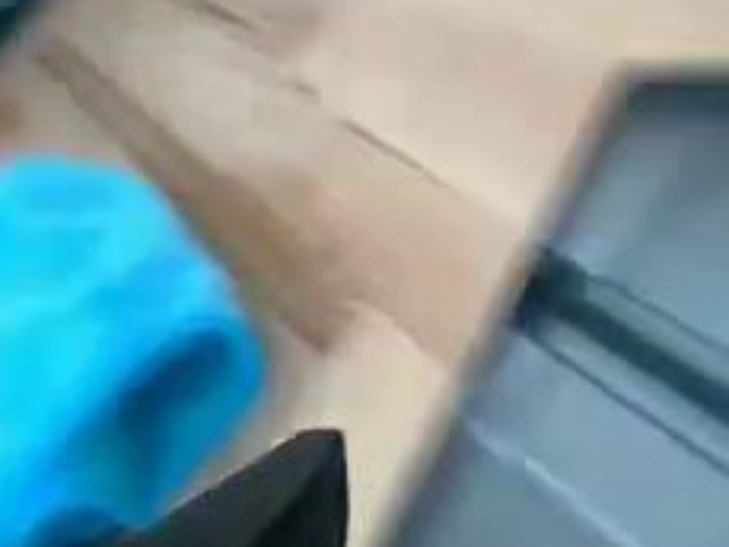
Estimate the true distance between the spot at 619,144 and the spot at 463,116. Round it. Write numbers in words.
seven centimetres
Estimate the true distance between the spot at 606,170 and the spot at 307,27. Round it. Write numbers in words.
twenty centimetres
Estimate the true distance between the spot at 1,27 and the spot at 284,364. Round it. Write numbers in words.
forty-nine centimetres
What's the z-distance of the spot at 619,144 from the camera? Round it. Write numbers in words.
twenty-five centimetres
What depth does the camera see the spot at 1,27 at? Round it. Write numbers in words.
seventy centimetres
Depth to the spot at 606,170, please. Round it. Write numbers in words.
twenty-five centimetres
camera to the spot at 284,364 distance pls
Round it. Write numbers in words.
thirty centimetres
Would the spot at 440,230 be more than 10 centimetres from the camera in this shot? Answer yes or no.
yes
